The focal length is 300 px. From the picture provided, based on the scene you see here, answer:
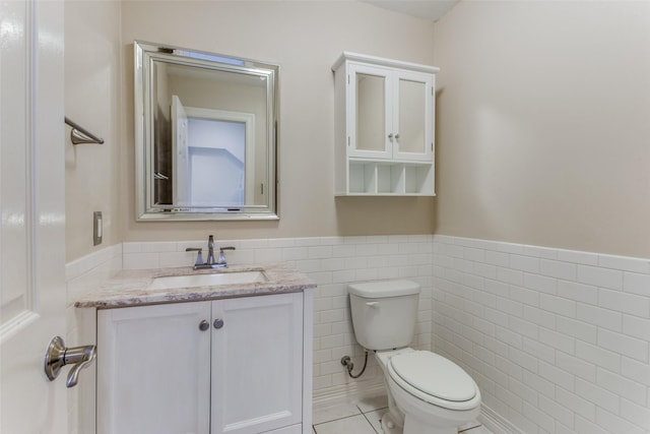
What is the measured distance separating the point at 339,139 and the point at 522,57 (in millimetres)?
1016

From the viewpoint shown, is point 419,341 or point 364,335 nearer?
point 364,335

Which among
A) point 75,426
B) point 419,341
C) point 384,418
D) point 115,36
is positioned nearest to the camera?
point 75,426

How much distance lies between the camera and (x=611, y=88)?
1172 millimetres

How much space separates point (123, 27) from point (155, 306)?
54.5 inches

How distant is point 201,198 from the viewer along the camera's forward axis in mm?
1619

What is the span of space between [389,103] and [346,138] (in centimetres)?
36

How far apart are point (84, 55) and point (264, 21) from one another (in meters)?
0.98

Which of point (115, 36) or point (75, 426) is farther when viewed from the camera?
point (115, 36)

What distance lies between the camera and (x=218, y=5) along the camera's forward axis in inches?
64.2

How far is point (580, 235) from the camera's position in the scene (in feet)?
4.20

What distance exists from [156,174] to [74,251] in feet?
2.09

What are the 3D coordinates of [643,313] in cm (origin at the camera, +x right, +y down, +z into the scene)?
(115, 35, 108)

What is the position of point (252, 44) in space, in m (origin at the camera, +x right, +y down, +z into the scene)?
(-0.41, -0.98, 1.70)

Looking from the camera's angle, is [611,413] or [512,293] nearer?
[611,413]

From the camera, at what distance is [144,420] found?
1104 millimetres

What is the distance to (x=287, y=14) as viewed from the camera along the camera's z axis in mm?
1762

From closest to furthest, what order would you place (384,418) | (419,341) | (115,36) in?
(115,36)
(384,418)
(419,341)

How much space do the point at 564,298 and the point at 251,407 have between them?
56.5 inches

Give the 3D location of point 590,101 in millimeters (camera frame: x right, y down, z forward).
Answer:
(1102, -480, 1240)

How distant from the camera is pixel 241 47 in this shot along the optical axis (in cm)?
168

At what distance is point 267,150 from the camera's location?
1724mm

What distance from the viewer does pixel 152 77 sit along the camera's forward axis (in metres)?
1.53
